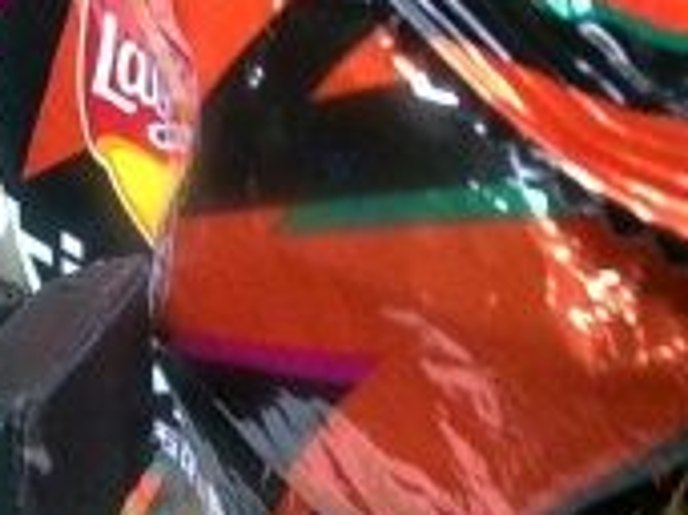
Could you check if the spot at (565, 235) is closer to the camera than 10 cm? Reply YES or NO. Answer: YES
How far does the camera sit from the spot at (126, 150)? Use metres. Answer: The depth is 0.131 m.
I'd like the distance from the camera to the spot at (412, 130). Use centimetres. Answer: Approximately 7.8 cm.
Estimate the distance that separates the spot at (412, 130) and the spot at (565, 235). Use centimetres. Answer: approx 1.7 cm
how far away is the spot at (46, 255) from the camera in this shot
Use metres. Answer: Its depth is about 0.156 m.
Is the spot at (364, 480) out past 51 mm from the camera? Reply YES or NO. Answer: YES
